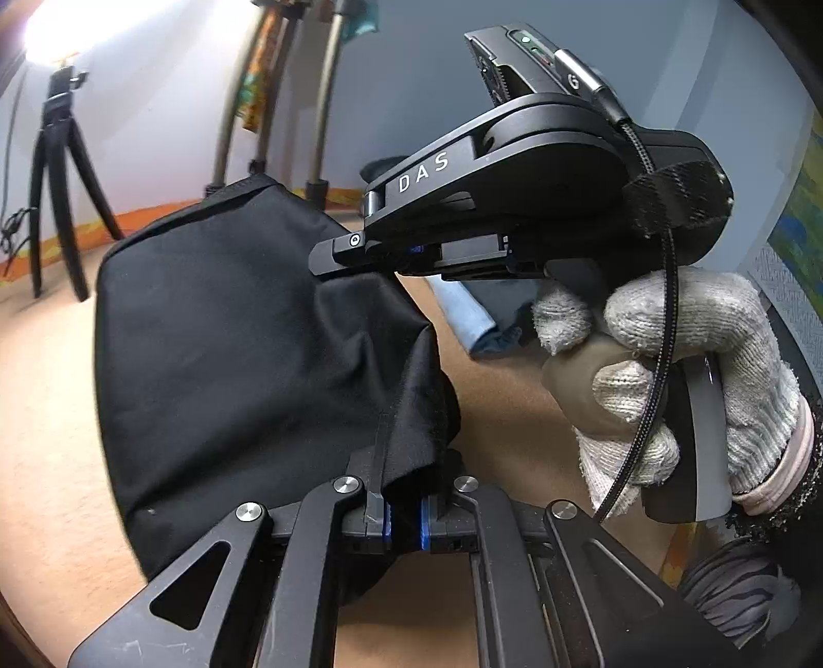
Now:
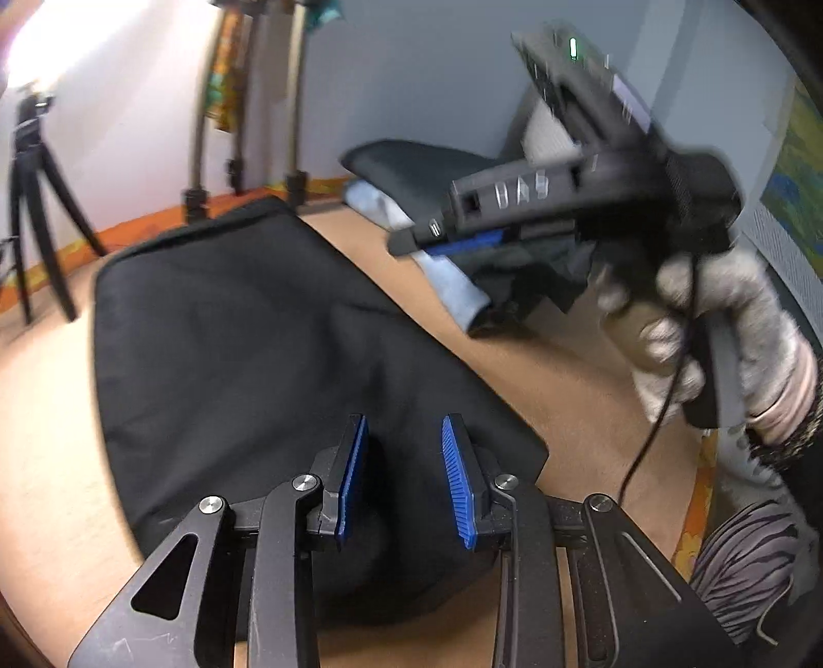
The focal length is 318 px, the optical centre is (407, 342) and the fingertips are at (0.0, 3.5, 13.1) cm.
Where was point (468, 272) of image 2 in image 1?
[477, 297]
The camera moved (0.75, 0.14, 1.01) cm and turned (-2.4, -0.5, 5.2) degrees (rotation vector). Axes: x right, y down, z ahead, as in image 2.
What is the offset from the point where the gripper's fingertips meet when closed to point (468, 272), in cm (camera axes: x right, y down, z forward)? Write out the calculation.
Match in image 1: (477, 297)
Lens distortion: small
With the camera's turn undone = (477, 297) rotated by (2.4, 0.5, -5.2) degrees = (475, 277)
Parallax in x = 475 - 468 = 7 px, too small to triangulate
Depth ~ 24.0 cm
Right of the camera ~ 4.7 cm
Down from the camera ~ -5.4 cm
From the fingertips = (right, down, depth) - fingertips = (4.7, -5.4, 24.0) - (0.0, 3.5, 13.1) = (4.7, -8.9, 10.9) cm
Would closing now pinch that exact spot? no
